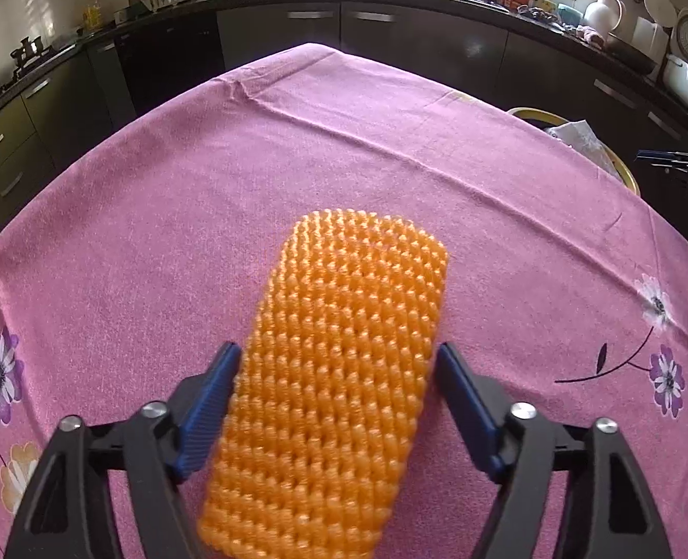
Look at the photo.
How far is the point at <242, 231> from where the picture was taken? Answer in centimetres. -> The camera is 16.2 cm from the point at <242, 231>.
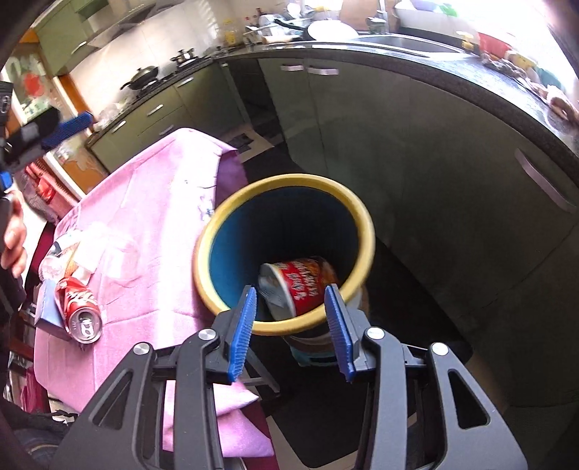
How far is the point at <149, 171> from where the picture was taken? Answer in centimetres. -> The camera is 39.9 cm from the point at <149, 171>.
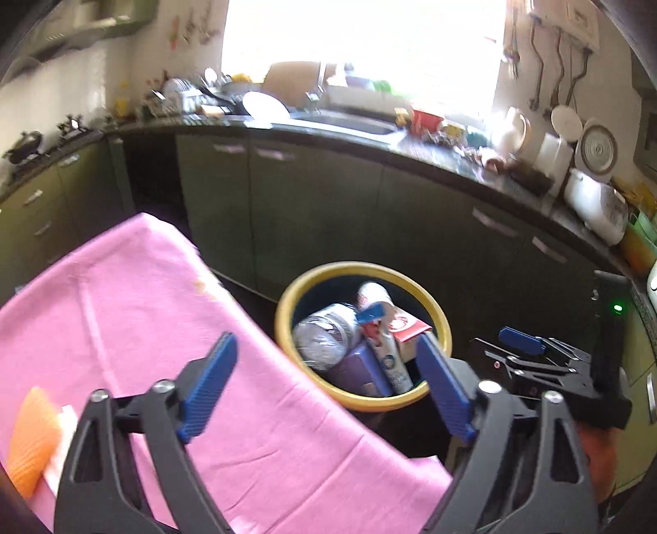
How far is the point at <392, 351> from where the picture was taken? Answer in centimetres. -> The camera is 29.9 cm from the point at <392, 351>.
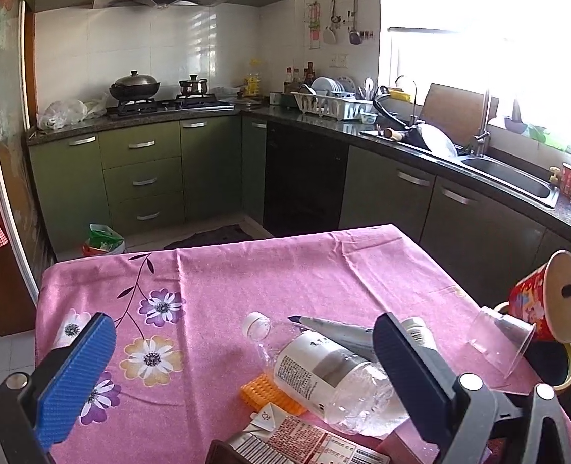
How far is the point at <98, 129> from where the picture was taken? Answer in centimetres. -> The camera is 135.6 cm from the point at <98, 129>.
